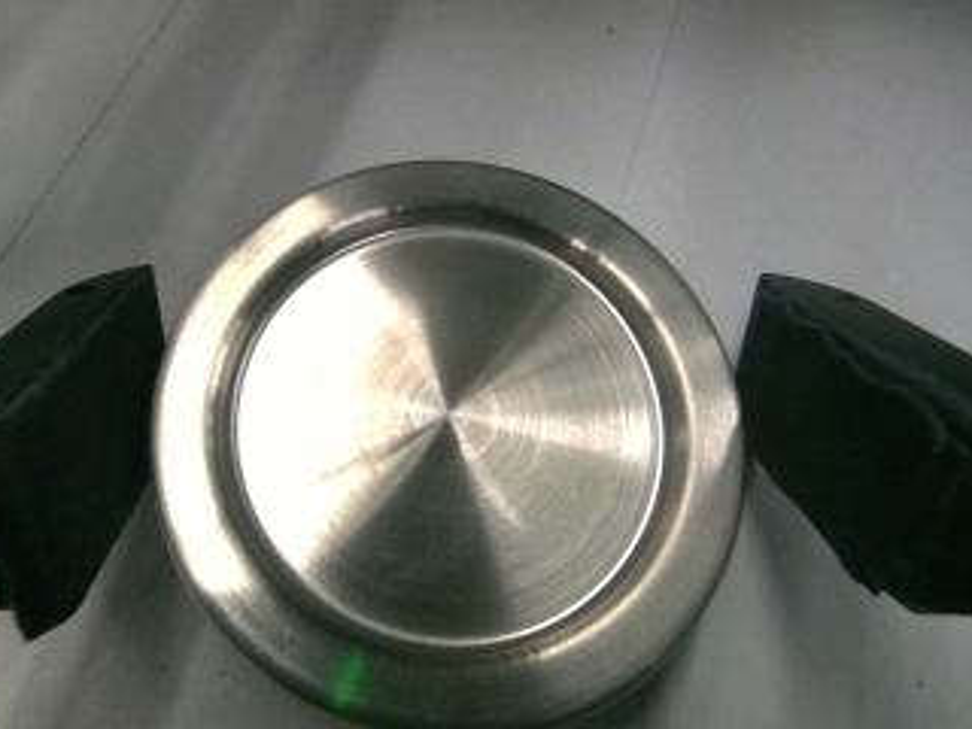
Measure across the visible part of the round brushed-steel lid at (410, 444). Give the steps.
True span ≈ 6.7 cm
Edge pixels: (156, 444), (739, 444)
Apparent span = 739 - 156 = 583 px
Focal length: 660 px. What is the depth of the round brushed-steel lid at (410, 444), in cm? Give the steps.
Depth = focal length · true span / apparent span = 660 · 6.7 / 583 = 7.6 cm
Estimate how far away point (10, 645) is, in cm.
8.8
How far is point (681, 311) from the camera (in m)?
0.08
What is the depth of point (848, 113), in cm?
12.4
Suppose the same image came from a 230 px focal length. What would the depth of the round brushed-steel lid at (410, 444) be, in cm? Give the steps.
Depth = focal length · true span / apparent span = 230 · 6.7 / 583 = 2.6 cm
